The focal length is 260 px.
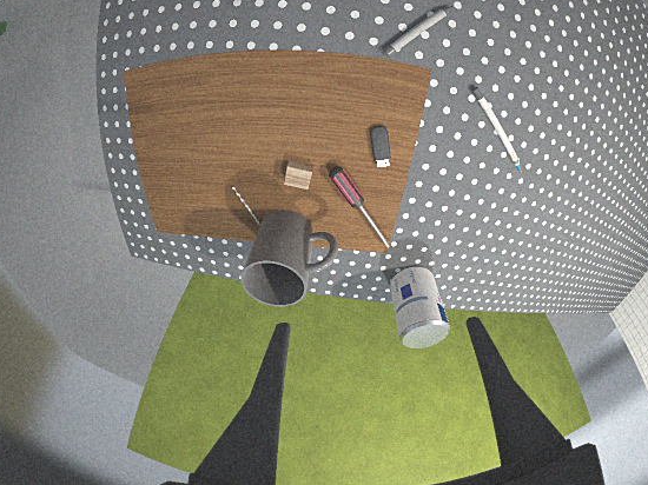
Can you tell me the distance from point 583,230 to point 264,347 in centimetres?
78.8

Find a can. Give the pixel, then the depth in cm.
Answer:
(418,309), 32.9 cm

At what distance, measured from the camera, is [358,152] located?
287 millimetres

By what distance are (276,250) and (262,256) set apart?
0.02 m

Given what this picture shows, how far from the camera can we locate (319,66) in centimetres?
22.8

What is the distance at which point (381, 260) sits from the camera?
39.1cm

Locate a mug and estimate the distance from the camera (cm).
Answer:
(285, 248), 28.4 cm

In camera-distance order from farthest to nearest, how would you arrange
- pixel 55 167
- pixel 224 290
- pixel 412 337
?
pixel 55 167 → pixel 224 290 → pixel 412 337

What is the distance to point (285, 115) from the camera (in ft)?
0.87

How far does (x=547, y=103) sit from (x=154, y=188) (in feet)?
1.80

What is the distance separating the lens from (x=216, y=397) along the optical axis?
513 mm

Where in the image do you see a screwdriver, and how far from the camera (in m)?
(352,196), 0.303 m

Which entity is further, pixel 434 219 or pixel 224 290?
pixel 224 290

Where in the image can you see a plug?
(381, 146)

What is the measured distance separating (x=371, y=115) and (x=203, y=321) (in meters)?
0.67

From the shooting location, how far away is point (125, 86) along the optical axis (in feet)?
0.76

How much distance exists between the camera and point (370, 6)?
0.18 meters

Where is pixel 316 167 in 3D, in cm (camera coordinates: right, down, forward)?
(-1.0, -8.8, 30.3)

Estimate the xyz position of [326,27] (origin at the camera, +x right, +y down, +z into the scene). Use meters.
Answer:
(-0.002, -0.215, 0.201)

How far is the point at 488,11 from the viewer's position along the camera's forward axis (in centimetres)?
16.2

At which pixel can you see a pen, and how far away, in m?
[416, 31], 0.188 m

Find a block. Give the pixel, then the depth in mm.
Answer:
(298, 174), 291 mm

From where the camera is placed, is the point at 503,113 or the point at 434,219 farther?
the point at 434,219
